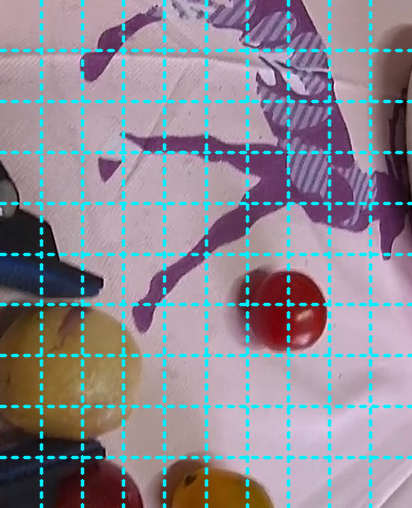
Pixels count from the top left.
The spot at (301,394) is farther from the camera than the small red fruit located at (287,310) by 33 millimeters.
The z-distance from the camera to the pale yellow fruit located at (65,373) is 88 millimeters.
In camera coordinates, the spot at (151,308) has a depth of 146 millimeters.
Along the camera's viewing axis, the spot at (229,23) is 174 millimeters out.
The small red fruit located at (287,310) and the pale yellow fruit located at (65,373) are 90 millimeters apart.
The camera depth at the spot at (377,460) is 231 millimeters.
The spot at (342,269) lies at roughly 208 millimeters from the camera.
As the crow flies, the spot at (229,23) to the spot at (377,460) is 243 millimeters.
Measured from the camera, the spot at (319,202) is 200 millimeters away.
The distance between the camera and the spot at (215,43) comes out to 169 millimeters.
